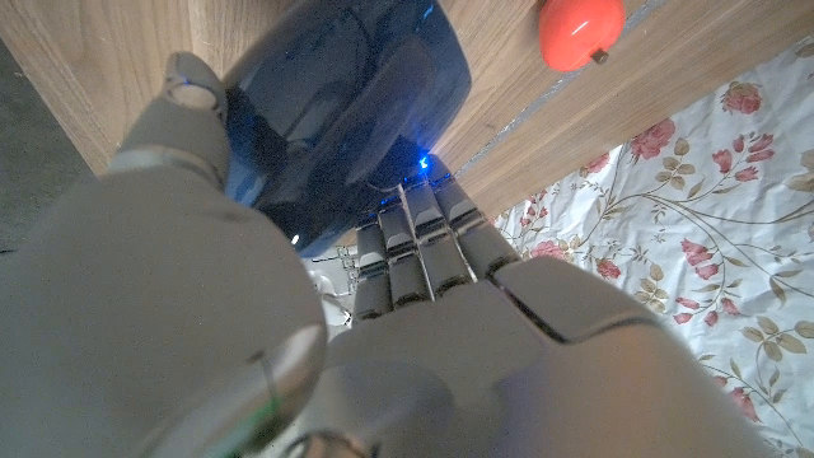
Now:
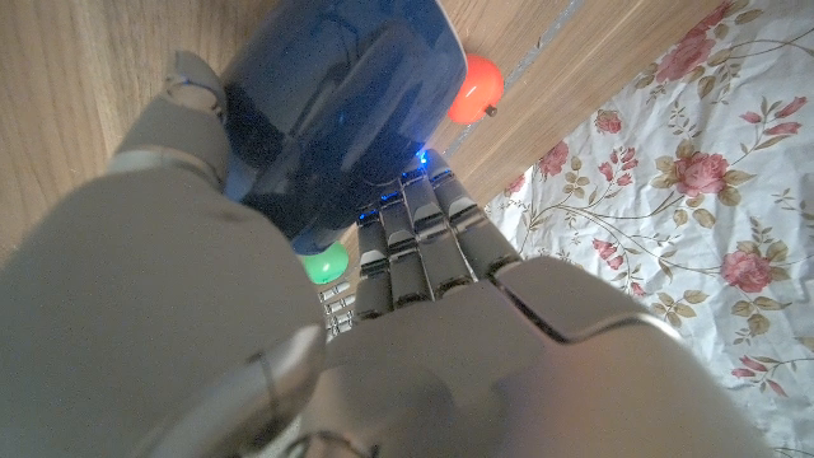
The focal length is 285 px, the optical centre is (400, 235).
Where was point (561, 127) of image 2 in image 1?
[672, 101]
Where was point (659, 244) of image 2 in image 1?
[777, 260]
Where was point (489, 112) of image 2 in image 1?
[596, 58]
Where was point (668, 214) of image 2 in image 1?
[802, 224]
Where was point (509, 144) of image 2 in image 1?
[601, 112]
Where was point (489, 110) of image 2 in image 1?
[597, 55]
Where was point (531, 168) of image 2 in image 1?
[619, 147]
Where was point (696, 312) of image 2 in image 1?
[806, 348]
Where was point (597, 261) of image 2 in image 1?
[681, 265]
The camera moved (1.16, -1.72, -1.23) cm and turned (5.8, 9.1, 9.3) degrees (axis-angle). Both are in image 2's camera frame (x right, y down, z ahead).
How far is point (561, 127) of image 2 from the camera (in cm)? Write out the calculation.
In image 1: (672, 101)
Lens distortion: small, but non-square pixels can throw off triangulation
Depth by eye: about 50.0 cm
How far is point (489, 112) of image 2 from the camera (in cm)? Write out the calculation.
In image 1: (596, 58)
Lens distortion: small, but non-square pixels can throw off triangulation
Depth by eye: about 26.8 cm
